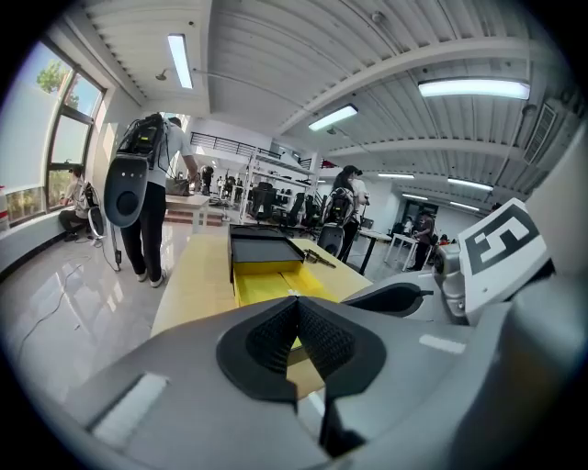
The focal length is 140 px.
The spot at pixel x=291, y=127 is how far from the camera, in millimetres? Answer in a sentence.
The spot at pixel x=291, y=127 appears at a camera distance of 15152 millimetres.

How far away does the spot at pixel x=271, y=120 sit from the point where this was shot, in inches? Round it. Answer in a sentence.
In this image, the depth of the spot at pixel x=271, y=120 is roughly 575 inches.

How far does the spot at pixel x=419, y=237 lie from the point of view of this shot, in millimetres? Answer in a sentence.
Measured from the camera, the spot at pixel x=419, y=237 is 15258 millimetres away.

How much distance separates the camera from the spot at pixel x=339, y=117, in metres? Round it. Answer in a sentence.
Along the camera's viewing axis, the spot at pixel x=339, y=117 is 10.65 metres out.

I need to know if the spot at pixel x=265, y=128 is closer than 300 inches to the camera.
no

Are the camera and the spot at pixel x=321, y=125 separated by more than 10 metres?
yes

